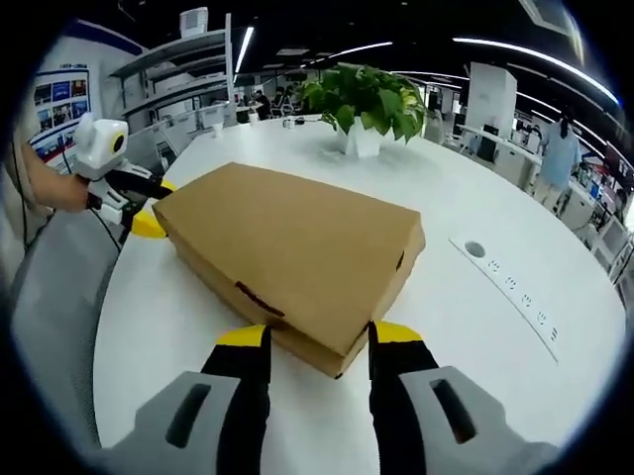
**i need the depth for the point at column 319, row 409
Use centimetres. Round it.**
Somewhere near 13 centimetres.

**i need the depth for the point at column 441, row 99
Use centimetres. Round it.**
Somewhere near 417 centimetres.

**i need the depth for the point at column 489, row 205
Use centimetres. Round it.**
Somewhere near 38 centimetres.

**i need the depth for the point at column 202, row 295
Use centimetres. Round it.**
Somewhere near 22 centimetres.

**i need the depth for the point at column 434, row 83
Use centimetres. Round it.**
Somewhere near 420 centimetres.

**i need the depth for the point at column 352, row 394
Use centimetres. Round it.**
Somewhere near 14 centimetres.

